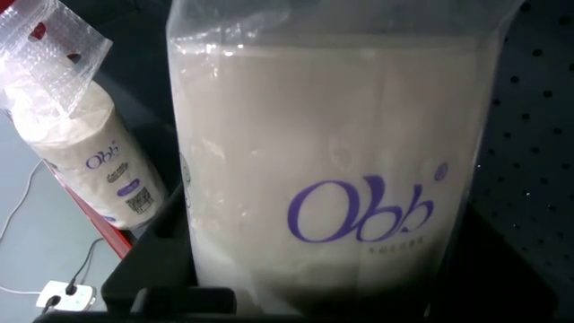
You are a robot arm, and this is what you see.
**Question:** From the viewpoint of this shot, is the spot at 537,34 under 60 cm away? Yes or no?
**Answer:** yes

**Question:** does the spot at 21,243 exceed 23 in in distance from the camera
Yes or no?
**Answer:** yes

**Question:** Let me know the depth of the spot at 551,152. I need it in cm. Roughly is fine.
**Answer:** 26 cm

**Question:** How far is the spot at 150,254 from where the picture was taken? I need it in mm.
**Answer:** 81 mm

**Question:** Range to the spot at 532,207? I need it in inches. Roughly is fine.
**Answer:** 12 in

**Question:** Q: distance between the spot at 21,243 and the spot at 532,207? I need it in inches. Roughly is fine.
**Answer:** 69 in

